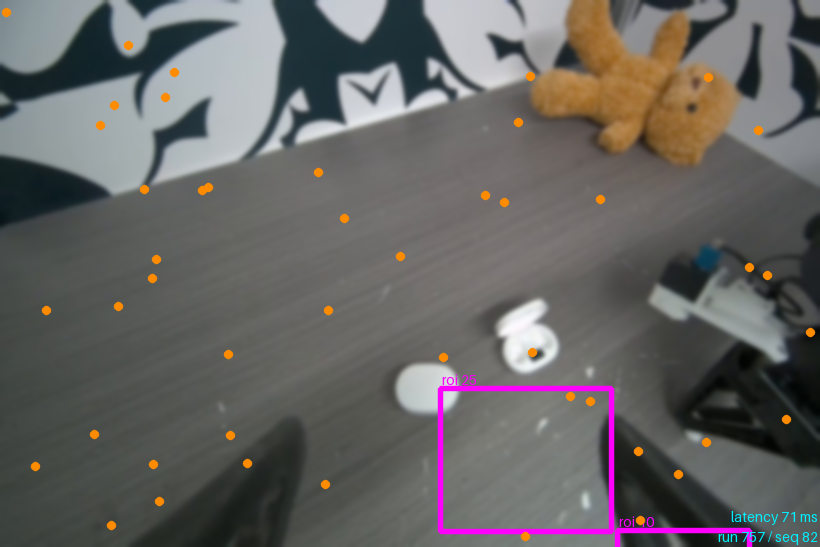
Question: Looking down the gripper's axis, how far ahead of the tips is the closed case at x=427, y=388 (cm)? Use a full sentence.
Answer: The forward offset of the closed case at x=427, y=388 from the gripper's fingertips along the gripper's pointing direction is 14.5 cm.

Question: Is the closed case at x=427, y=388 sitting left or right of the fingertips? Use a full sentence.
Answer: The closed case at x=427, y=388 is positioned to the gripper's left.

